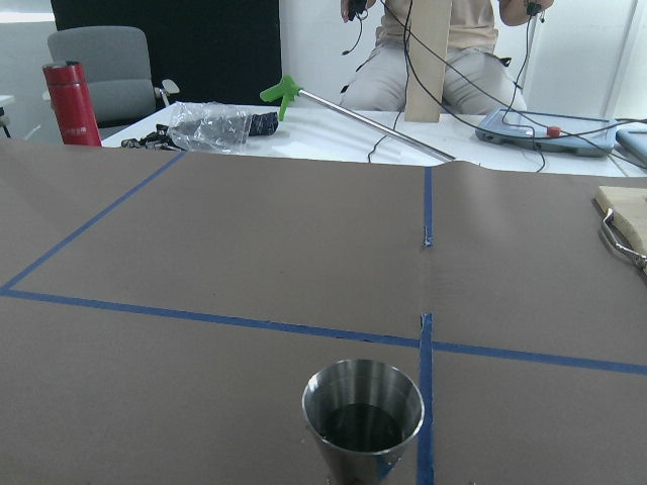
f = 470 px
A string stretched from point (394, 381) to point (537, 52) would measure 2569mm.
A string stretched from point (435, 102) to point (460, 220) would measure 775mm.
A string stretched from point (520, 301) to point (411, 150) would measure 708mm.
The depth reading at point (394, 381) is 201mm.
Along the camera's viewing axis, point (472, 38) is 1577mm out.
